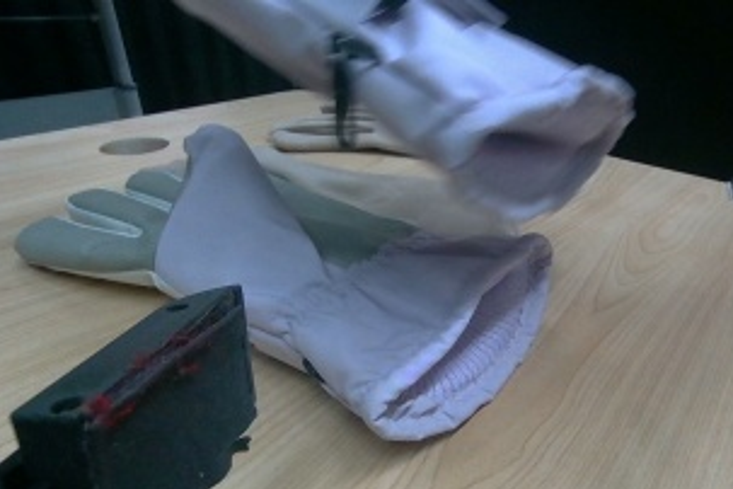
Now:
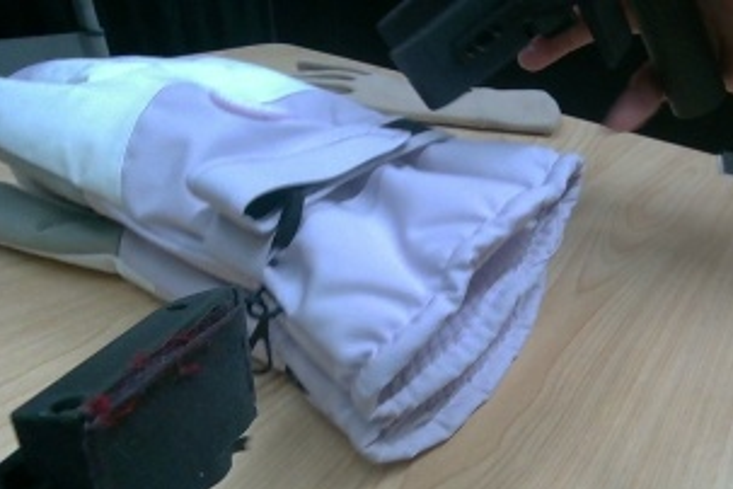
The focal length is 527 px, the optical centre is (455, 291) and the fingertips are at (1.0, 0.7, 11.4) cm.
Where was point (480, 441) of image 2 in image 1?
[503, 449]
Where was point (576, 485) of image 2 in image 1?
out of view
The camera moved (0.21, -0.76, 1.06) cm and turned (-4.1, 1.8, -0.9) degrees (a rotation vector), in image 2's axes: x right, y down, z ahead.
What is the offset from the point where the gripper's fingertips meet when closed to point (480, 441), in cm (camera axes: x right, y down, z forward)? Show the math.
Match in image 1: (503, 449)
Lens distortion: small
Without the rotation = (503, 449) rotated by (4.1, -1.8, 0.9) degrees = (483, 409)
Parallax in y = 409 - 441 = -32 px
Pixels from centre = 409 - 291 = 118 px
Depth = (focal length × move down - pixels from centre × move ahead) / parallax = (527 × (-0.76) - 118 × 1.06) / (-32) = (-400.52 - 125.08) / (-32) = -525.6 / (-32) = 16.4 cm
Right of the camera = (x - centre x) × depth / focal length = (480 - 455) × 16.4 / 527 = 0.8 cm
Down from the camera = (y - centre y) × depth / focal length = (441 - 291) × 16.4 / 527 = 4.7 cm
From the fingertips = (right, down, depth) - fingertips = (0.8, 4.7, 16.4) - (1.0, 0.7, 11.4) = (-0.2, 4.0, 5.0) cm
If I closed now, would that point be between the fingertips? no
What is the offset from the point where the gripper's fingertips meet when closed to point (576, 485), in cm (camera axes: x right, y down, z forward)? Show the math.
Match in image 1: out of view, so can't triangulate
Estimated depth ≈ 15.5 cm
Right of the camera = (x - centre x) × depth / focal length = (576 - 455) × 15.5 / 527 = 3.6 cm
Down from the camera = (y - centre y) × depth / focal length = (485 - 291) × 15.5 / 527 = 5.7 cm
From the fingertips = (right, down, depth) - fingertips = (3.6, 5.7, 15.5) - (1.0, 0.7, 11.4) = (2.6, 5.0, 4.1) cm
If I closed now, would that point be between the fingertips? no
